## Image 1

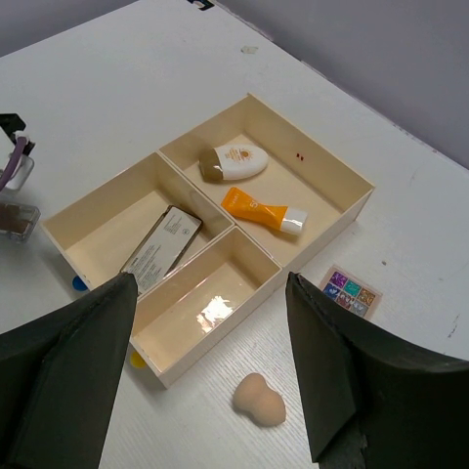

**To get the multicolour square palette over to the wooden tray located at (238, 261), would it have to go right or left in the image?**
left

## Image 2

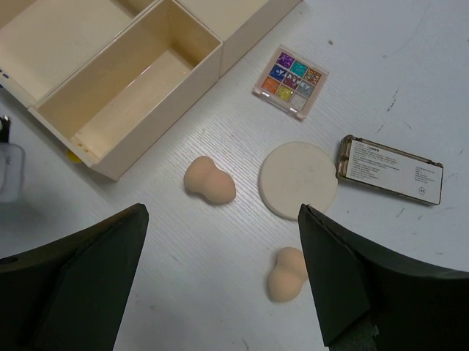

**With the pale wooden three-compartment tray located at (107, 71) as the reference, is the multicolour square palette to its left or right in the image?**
right

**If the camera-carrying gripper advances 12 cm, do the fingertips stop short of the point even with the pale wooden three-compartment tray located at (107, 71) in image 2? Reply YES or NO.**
YES

